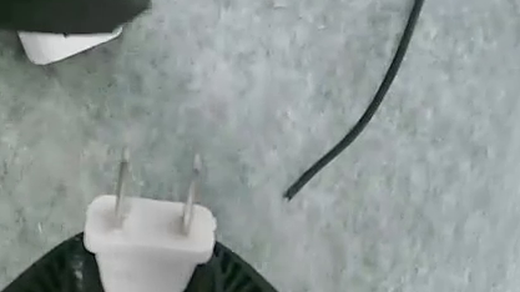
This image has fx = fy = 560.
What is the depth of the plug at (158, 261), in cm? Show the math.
Physical size ≈ 2.0 cm
Endpoints: (96, 257), (200, 264)
Apparent size = √((200 − 96)² + (264 − 257)²) = 104 px
Depth = focal length × physical size ÷ apparent size = 560 × 2.0 ÷ 104 = 10.8 cm
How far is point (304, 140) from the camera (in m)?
0.261
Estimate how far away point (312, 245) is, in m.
0.273
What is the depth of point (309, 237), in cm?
27.2
